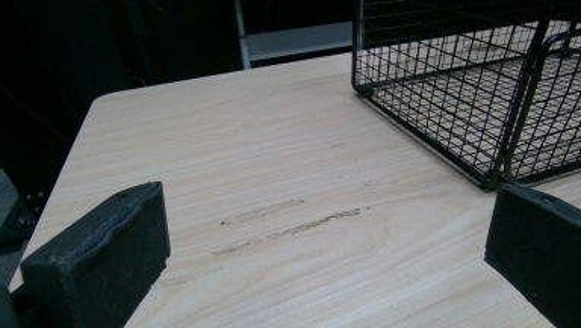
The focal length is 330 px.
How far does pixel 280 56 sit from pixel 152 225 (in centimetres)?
184.1

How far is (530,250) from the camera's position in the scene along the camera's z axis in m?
0.070

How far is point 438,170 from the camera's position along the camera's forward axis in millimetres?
248

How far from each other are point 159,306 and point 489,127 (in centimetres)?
28.2

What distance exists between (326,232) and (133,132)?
256 millimetres

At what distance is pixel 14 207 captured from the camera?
1330mm

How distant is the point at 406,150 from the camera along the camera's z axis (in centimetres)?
27.7

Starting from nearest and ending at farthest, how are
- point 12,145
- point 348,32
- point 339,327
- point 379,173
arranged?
point 339,327 → point 379,173 → point 12,145 → point 348,32

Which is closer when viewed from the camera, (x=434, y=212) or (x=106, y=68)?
(x=434, y=212)

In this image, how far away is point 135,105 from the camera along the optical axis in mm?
427

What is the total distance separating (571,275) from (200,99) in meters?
0.412

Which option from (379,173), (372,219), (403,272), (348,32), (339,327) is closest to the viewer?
(339,327)

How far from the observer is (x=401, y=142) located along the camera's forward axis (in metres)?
0.287

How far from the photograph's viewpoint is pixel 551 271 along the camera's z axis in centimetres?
6.5

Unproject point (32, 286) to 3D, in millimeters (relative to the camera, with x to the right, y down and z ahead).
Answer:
(-42, 20, 53)

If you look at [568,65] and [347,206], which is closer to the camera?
[347,206]

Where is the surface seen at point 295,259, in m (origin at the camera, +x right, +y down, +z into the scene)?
(0.003, 0.055, 0.189)

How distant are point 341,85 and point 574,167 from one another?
0.255 m

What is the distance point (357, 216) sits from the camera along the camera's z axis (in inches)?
8.42

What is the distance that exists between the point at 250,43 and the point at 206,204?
1.776 m

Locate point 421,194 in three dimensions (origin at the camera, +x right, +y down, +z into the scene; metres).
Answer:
(0.091, 0.021, 0.226)

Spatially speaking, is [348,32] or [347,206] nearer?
[347,206]

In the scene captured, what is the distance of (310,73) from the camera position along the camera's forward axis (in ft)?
1.538
